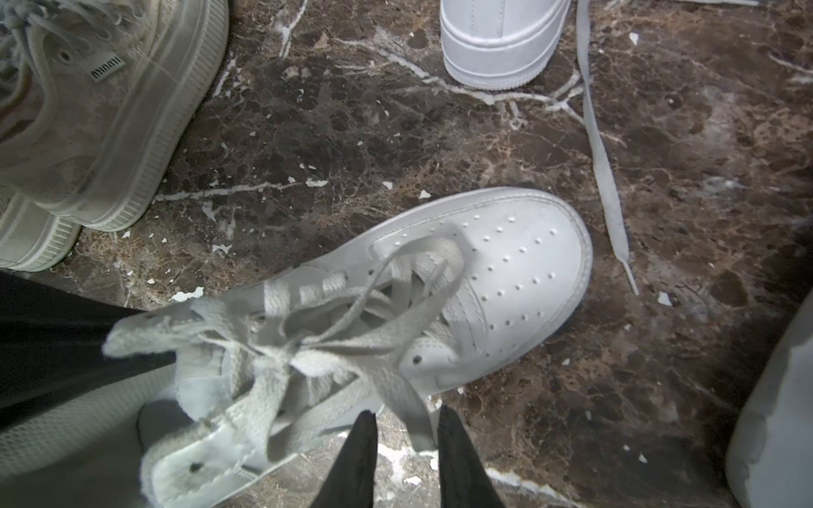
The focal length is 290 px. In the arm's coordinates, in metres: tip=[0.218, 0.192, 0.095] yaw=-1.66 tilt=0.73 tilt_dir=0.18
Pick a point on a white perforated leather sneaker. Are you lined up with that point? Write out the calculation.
White perforated leather sneaker: at (515, 282)
Going straight down, the gripper lands at: (404, 423)
Error right in the image ~ 0.046 m
Error up in the image ~ 0.051 m
Image right, in the arm's axes = (cos(yaw), sin(yaw)) = (cos(-1.66), sin(-1.66)) = (-0.089, -0.996)
Image up, in the arm's axes = (-sin(yaw), cos(yaw)) = (0.996, -0.089)
Move = error right * image right + error up * image up = 0.046 * (-0.089, -0.996) + 0.051 * (0.996, -0.089) = (0.047, -0.050) m
Goal = tip + move = (0.218, 0.192) + (0.047, -0.050) = (0.265, 0.142) m
Distance to move = sqrt(0.047**2 + (-0.050)**2) = 0.069 m
Lined up (within 0.02 m)? 0.069 >= 0.02, so no
